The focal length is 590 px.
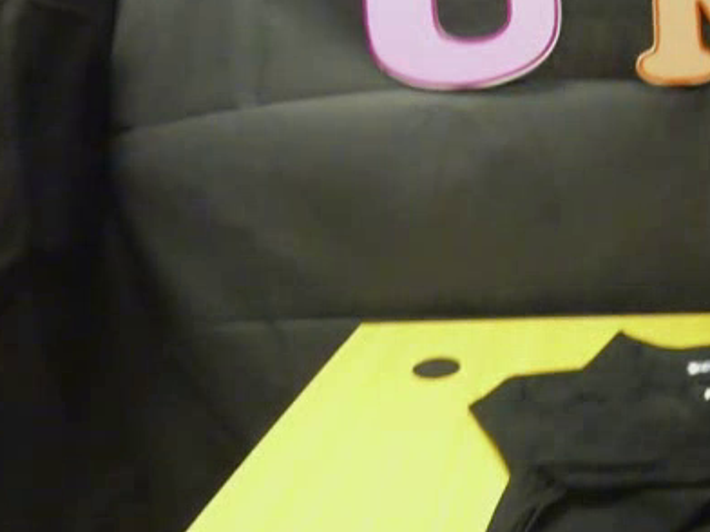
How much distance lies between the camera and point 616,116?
65.4 centimetres

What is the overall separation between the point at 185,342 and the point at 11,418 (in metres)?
0.39

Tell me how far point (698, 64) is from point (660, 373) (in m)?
0.47

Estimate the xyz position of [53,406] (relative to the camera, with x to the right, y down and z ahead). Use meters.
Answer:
(-0.422, 0.193, 0.687)

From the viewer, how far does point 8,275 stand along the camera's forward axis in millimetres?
650

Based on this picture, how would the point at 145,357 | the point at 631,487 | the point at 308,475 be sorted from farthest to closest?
the point at 145,357 > the point at 308,475 > the point at 631,487

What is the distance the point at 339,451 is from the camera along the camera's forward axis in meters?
0.47

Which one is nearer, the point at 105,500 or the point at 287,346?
the point at 105,500

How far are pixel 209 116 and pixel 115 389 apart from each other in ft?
1.60

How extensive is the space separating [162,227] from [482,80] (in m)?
0.56

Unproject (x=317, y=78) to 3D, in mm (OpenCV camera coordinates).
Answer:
(-65, -306, 793)

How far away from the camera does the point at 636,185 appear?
66.7 centimetres

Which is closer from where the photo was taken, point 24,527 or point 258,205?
point 24,527

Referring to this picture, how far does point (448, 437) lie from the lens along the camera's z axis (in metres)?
0.46

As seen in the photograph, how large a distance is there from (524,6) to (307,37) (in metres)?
0.31

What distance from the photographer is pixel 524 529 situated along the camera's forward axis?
0.30 m

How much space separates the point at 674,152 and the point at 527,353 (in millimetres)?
353

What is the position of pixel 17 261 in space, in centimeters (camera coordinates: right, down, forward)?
(-45.3, -2.3, 67.0)

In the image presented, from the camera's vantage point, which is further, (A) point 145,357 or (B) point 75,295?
(A) point 145,357

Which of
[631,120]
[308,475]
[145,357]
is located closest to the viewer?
[308,475]

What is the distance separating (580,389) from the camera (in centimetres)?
47.8

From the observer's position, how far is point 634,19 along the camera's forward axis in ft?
2.04

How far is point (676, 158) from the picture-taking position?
639mm
